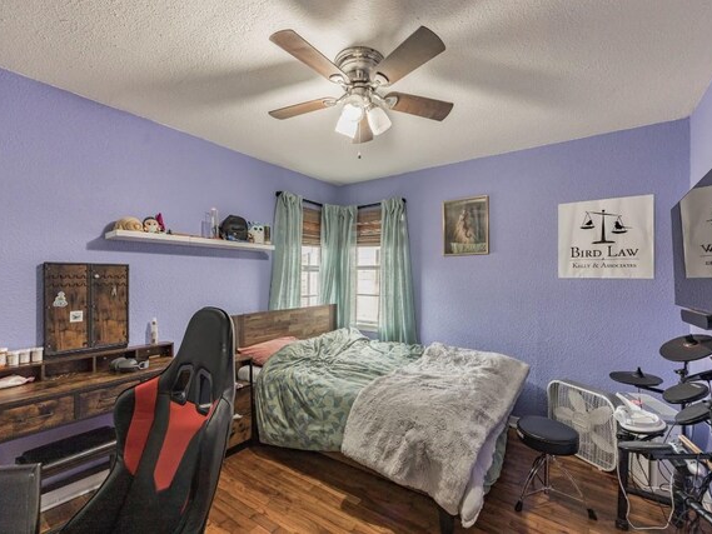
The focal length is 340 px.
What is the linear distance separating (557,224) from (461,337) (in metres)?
1.44

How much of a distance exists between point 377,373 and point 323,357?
2.02 ft

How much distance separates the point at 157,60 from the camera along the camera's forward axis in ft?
6.34

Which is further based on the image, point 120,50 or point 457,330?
point 457,330

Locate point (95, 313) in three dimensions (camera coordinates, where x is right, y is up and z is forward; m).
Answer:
(-1.77, -0.32, 2.36)

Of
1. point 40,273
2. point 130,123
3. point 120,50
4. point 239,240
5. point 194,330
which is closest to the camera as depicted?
point 194,330

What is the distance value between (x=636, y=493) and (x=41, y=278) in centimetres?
387

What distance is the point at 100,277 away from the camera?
240cm

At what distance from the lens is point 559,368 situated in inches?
116

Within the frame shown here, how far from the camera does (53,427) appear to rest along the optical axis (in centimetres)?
191

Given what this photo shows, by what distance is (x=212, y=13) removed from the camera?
1.56 metres

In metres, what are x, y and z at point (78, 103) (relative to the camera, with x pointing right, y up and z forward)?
(-1.86, 1.10, 2.33)

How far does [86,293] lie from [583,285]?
3831 millimetres

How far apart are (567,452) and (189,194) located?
333 centimetres

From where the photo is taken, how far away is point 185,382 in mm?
1305

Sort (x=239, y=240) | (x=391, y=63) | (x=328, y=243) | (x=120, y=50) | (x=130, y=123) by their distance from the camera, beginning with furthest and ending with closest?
1. (x=328, y=243)
2. (x=239, y=240)
3. (x=130, y=123)
4. (x=120, y=50)
5. (x=391, y=63)

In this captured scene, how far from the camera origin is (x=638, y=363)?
8.50ft

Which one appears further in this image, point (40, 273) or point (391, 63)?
point (40, 273)

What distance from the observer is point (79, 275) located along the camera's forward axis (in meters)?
2.31

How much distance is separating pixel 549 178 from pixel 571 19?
1.72 meters

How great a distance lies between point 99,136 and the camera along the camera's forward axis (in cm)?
243

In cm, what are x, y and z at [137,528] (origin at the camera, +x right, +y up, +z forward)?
(-73, -88, 116)

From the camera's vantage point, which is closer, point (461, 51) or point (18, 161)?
point (461, 51)
